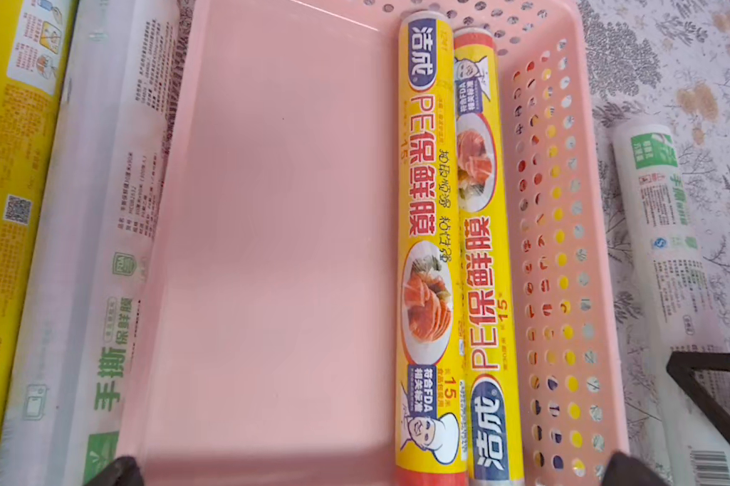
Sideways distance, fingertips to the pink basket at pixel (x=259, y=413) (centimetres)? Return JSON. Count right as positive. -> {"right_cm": -6.6}
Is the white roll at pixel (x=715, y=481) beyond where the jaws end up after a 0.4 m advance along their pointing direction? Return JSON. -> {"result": false}
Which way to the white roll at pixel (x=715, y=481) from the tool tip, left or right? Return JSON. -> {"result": "right"}
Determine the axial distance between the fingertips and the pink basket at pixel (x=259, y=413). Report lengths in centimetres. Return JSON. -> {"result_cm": 11.8}
